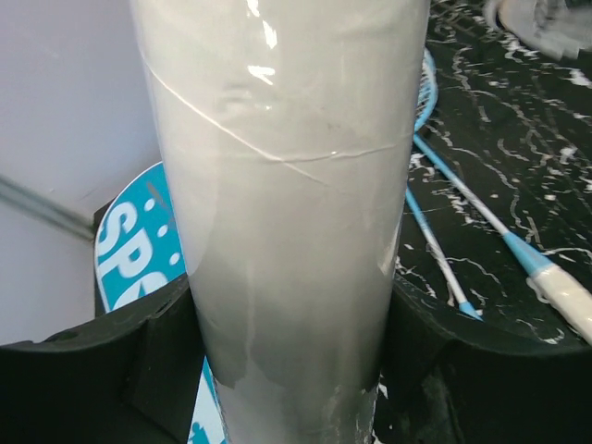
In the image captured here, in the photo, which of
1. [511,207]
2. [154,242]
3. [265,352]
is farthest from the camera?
[154,242]

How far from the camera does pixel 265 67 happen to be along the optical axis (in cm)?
6.1

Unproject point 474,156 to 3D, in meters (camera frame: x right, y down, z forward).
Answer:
(0.201, -0.078, 0.408)

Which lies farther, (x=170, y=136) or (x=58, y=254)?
(x=58, y=254)

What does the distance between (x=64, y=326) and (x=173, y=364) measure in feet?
1.880

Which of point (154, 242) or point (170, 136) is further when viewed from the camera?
point (154, 242)

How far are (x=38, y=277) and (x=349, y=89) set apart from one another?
2.162 feet

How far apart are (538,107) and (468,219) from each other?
158 millimetres

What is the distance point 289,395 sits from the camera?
0.328 feet

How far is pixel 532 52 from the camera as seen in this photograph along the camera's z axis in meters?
0.439

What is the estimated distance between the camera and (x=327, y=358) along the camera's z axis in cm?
9.4

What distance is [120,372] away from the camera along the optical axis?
70 mm

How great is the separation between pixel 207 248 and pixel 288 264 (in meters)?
0.020

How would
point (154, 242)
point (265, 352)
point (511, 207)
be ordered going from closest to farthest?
point (265, 352), point (511, 207), point (154, 242)

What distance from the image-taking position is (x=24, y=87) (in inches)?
20.11

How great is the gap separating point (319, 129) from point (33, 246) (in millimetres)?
685

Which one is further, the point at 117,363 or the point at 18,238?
the point at 18,238

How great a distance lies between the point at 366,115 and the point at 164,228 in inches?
21.52

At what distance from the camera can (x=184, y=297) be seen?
0.105m

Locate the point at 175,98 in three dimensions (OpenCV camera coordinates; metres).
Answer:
(-0.024, -0.025, 0.069)

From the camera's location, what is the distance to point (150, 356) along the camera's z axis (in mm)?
82

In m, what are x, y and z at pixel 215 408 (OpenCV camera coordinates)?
(-0.088, 0.195, 0.382)

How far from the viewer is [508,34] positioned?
0.467 meters
